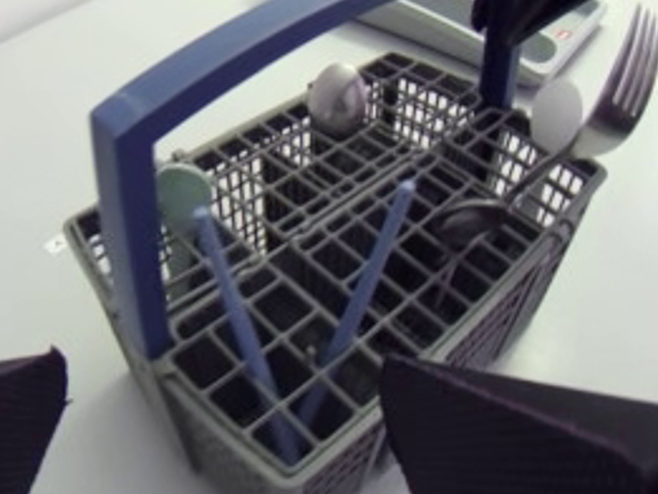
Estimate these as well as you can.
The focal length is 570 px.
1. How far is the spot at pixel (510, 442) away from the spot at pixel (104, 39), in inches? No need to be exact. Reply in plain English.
Somewhere around 26 inches.
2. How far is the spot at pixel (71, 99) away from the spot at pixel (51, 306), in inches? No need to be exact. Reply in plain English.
Somewhere around 10 inches.
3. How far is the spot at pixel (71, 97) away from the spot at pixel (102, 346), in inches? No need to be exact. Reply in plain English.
Somewhere around 12 inches.
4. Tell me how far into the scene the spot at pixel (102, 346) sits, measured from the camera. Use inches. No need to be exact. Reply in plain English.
13 inches from the camera.
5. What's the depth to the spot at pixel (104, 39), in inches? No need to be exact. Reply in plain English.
23 inches or so.
